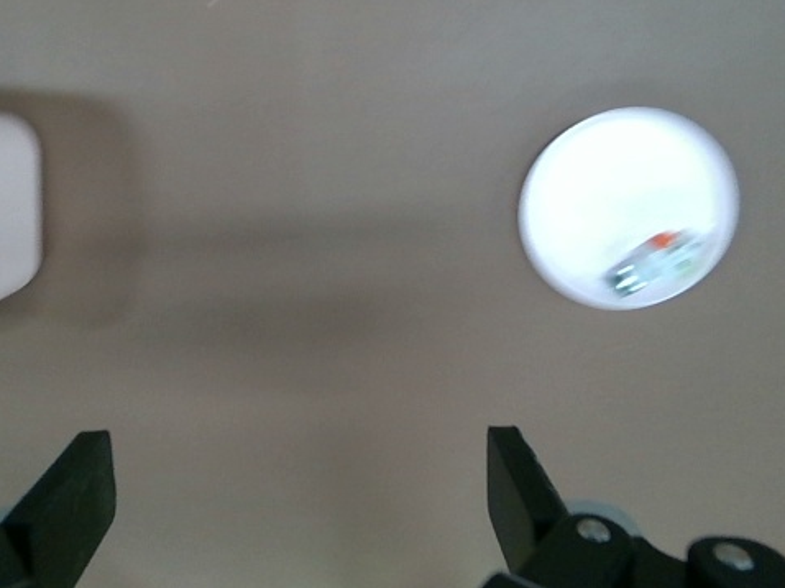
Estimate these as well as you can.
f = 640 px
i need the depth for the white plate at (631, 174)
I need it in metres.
The white plate at (631, 174) sits about 0.590 m away.
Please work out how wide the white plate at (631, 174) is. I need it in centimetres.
About 19.7 cm.
